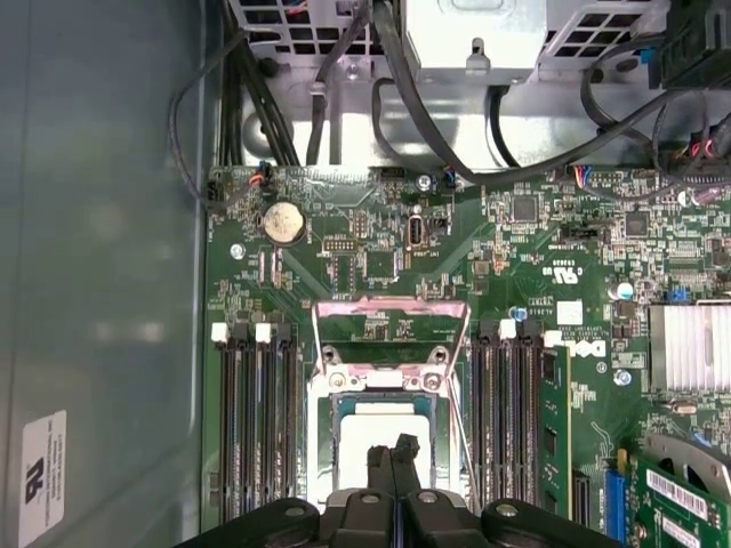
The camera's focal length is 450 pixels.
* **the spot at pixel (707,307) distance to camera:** 0.22 m.
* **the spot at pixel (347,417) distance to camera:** 0.22 m.
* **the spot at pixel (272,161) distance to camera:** 0.25 m.
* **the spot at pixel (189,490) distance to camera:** 0.22 m.
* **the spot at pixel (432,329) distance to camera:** 0.23 m.
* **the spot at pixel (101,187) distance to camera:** 0.15 m.
